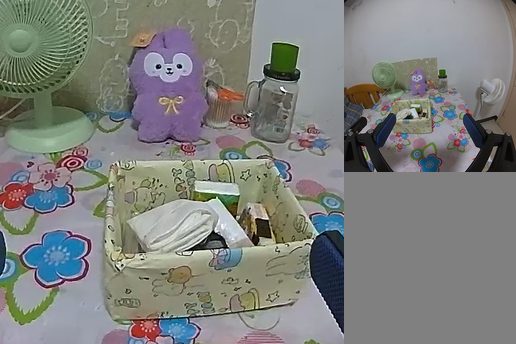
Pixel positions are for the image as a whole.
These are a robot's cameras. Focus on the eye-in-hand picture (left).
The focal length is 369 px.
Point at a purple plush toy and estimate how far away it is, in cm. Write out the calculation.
Position in the image: (169, 87)
Edges: (134, 88), (201, 84)
Span in the image = √((201 - 134)² + (88 - 84)²) = 67 px
Physical span ≈ 12.6 cm
Depth = focal length × physical span / span in the image = 369 × 12.6 / 67 = 69.4 cm
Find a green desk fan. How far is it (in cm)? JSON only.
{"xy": [27, 51], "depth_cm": 51.5}
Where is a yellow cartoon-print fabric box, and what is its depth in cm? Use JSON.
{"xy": [200, 288], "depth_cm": 30.7}
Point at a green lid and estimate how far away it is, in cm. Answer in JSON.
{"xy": [284, 57], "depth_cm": 64.2}
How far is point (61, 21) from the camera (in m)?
0.516
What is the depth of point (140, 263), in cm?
28.5
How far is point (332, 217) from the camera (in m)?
0.484
